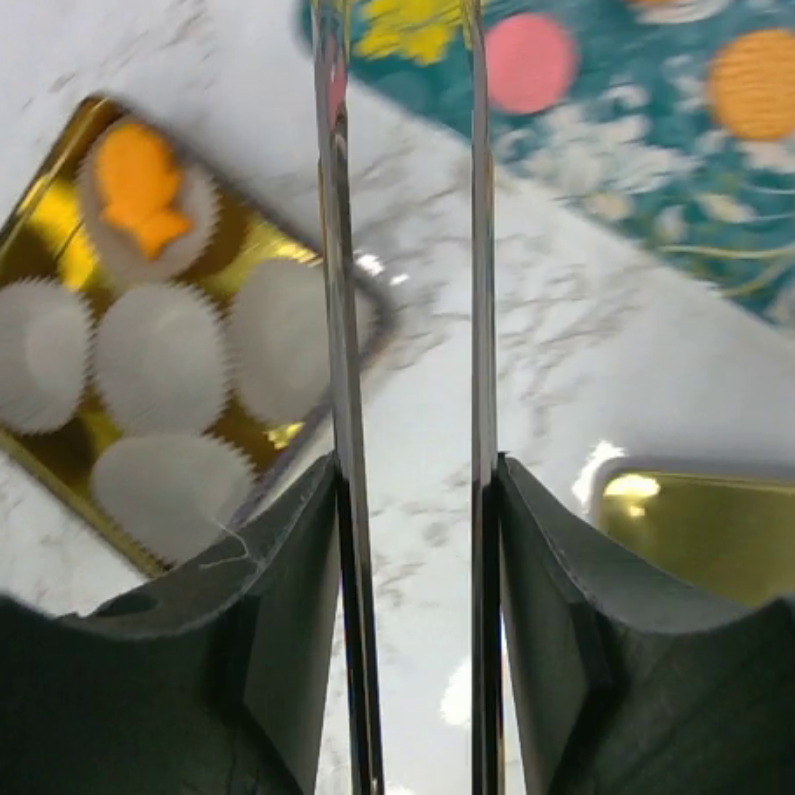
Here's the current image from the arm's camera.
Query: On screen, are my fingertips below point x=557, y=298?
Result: Yes.
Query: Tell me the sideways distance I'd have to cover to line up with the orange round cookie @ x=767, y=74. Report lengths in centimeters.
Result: I'd say 15.4 cm to the right.
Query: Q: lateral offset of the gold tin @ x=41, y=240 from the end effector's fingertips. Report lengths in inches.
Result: Something like 7.2 in to the left.
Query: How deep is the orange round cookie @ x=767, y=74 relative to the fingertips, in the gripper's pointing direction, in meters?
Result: Close to 0.212 m.
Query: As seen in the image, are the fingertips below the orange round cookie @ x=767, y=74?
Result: Yes.
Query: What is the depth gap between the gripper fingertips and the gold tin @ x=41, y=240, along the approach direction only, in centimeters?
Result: 18.3 cm or so.
